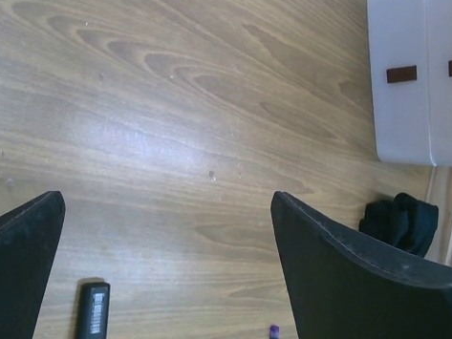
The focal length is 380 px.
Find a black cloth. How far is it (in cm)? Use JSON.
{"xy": [403, 222], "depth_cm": 52.4}
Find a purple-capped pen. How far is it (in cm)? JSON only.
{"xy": [273, 331], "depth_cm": 45.5}
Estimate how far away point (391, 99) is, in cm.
53.8
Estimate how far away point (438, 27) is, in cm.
47.0
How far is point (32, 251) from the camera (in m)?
0.119
